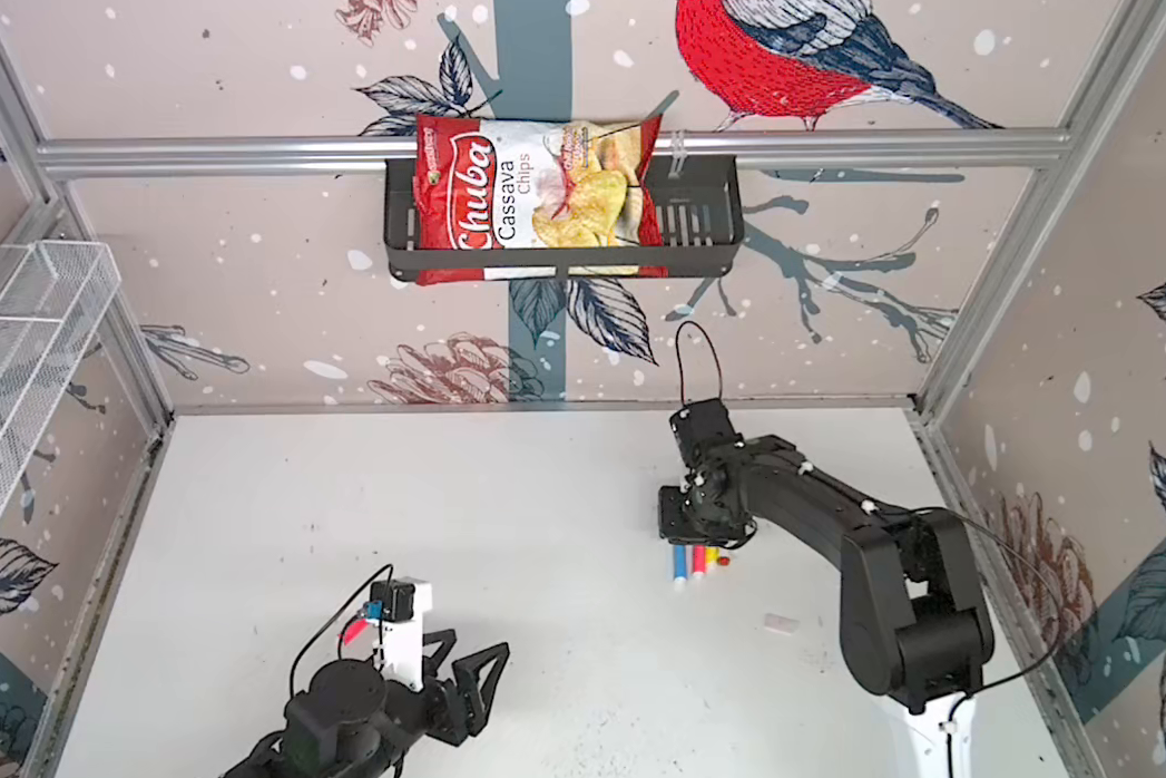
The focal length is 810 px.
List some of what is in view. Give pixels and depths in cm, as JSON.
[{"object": "white wire mesh shelf", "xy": [3, 368], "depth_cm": 84.7}]
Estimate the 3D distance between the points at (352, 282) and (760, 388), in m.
0.642
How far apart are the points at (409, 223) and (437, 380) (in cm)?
32.8
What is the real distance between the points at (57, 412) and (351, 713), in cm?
47.3
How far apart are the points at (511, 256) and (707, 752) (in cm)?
58.7
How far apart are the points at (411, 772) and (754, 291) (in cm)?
78.0
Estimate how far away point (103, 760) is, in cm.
89.1
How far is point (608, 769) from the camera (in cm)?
88.3
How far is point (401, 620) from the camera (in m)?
0.671
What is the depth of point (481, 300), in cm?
114.3
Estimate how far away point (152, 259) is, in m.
1.087
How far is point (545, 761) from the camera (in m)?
0.883
